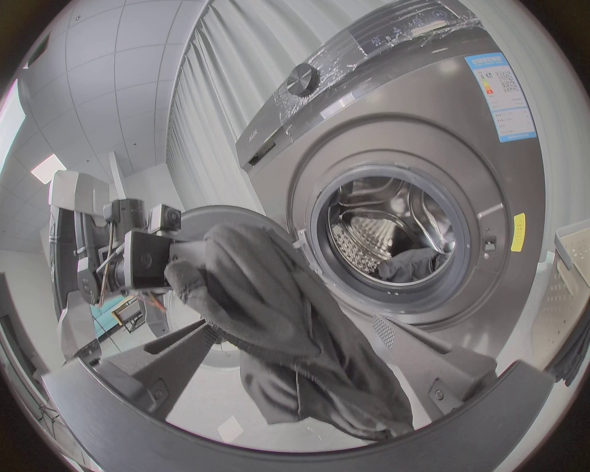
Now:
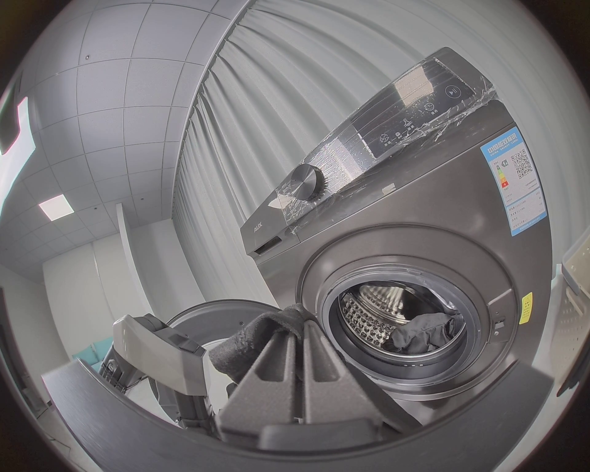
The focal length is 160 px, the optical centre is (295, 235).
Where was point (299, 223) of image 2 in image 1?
[293, 122]
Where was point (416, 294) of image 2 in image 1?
[405, 228]
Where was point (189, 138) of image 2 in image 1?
[184, 75]
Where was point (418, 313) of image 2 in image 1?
[405, 249]
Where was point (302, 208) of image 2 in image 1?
[297, 105]
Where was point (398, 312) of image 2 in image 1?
[387, 250]
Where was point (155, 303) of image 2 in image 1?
hidden
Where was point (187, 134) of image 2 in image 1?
[182, 71]
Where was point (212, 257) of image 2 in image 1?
[208, 197]
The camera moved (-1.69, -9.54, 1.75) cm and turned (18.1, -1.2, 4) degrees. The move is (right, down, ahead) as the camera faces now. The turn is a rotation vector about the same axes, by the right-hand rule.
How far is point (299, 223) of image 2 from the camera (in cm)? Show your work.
Match in image 1: (293, 122)
Lens distortion: too large to triangulate
Depth by eye ≈ 29.0 cm
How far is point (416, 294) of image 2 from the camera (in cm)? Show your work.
Match in image 1: (405, 228)
Lens distortion: too large to triangulate
Depth by eye ≈ 43.8 cm
